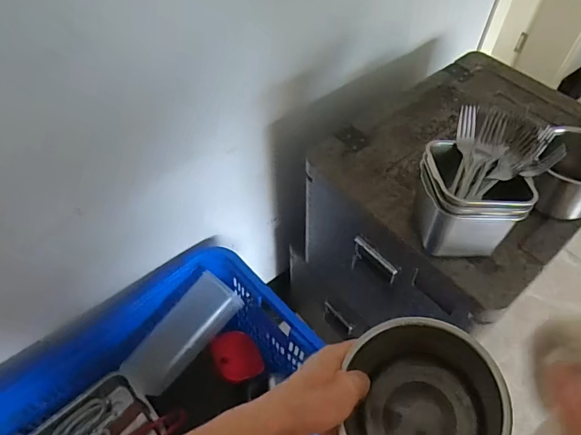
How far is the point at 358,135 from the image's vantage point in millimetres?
820

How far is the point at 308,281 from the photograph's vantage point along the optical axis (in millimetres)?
1148

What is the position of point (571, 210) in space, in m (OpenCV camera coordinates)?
(0.465, -0.012, 0.674)

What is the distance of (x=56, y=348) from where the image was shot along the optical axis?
0.879 meters

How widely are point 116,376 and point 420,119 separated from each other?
82.3 cm

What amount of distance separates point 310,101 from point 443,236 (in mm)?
448

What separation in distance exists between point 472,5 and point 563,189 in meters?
0.685

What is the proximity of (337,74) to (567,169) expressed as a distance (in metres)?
0.485

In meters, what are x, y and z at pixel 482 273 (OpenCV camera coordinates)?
(0.294, 0.087, 0.632)

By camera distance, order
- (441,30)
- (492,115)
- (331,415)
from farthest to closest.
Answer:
(441,30)
(492,115)
(331,415)

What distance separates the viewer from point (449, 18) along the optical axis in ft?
3.472

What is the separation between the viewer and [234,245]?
111.9 cm

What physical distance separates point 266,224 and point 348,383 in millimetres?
839

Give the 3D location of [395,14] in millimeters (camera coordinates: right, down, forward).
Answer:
(231, -447, 924)

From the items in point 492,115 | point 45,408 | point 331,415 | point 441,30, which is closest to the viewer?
point 331,415

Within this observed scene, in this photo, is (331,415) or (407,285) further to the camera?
(407,285)

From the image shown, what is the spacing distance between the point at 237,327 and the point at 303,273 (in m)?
0.243

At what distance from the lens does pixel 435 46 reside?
1.065 metres

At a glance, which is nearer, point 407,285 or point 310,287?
point 407,285

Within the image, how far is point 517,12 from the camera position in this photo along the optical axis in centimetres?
187.7

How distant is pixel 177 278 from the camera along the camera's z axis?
954mm

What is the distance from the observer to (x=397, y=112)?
0.860 meters

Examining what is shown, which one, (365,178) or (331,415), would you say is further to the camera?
(365,178)
